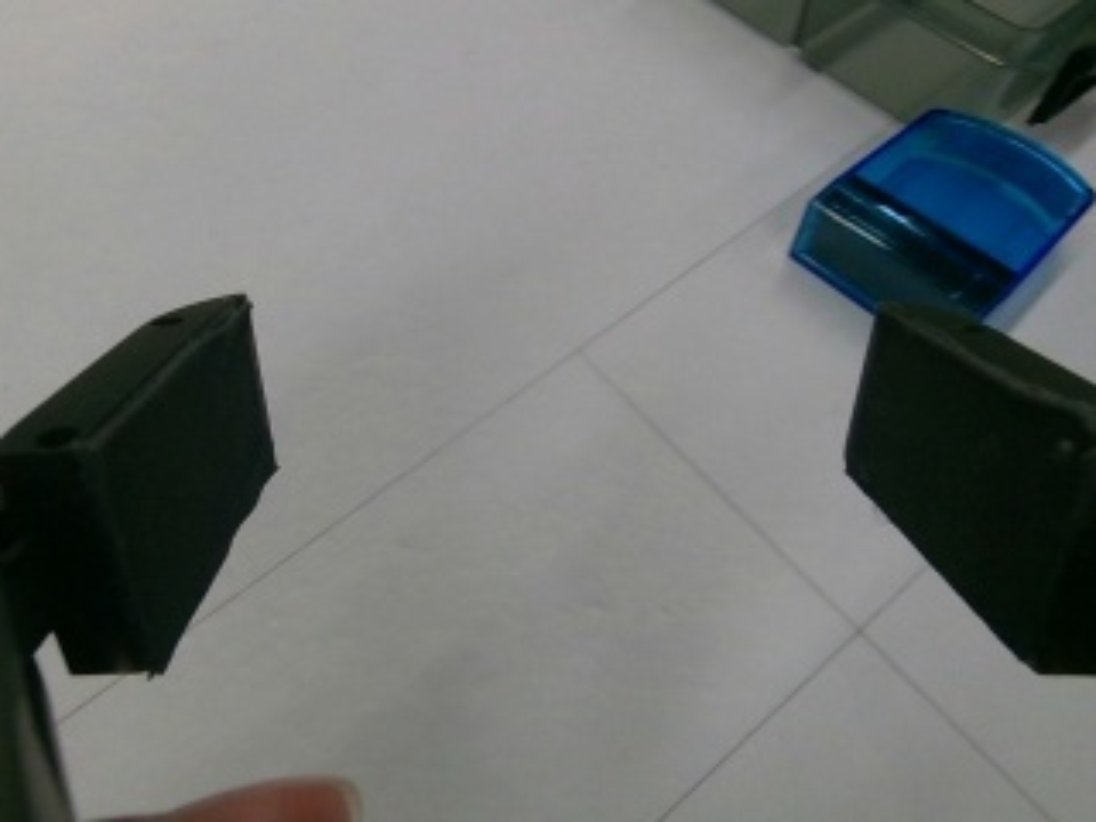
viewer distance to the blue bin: 19 cm
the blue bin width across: 6 cm
